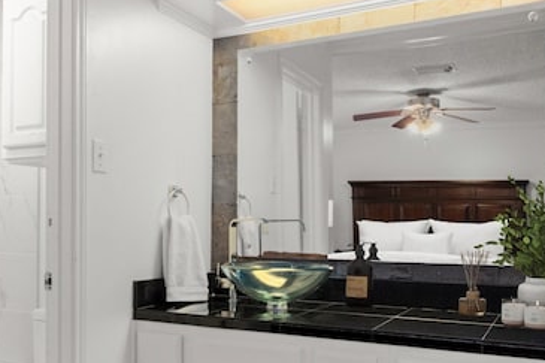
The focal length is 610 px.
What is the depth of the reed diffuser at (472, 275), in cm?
220.3
